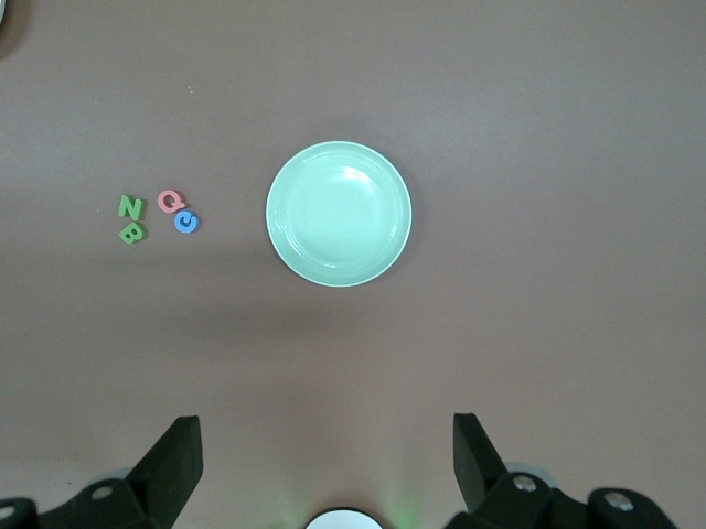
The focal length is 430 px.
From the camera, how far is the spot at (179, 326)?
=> 64.5 cm
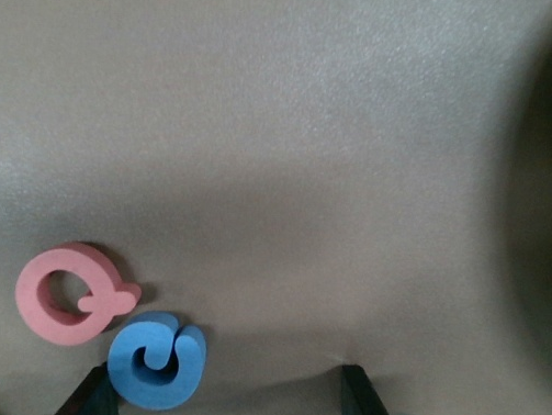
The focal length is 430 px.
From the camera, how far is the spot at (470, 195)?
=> 13.6 cm
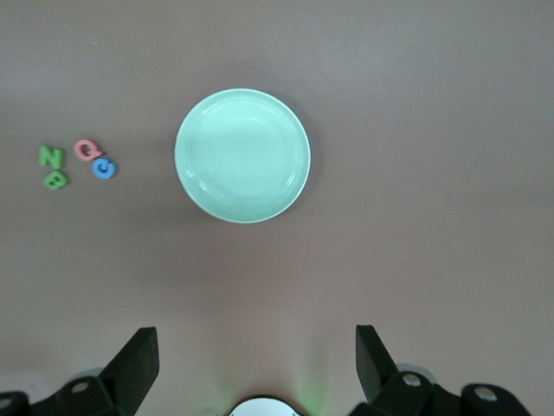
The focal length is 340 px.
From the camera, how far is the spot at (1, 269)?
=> 58.1 cm
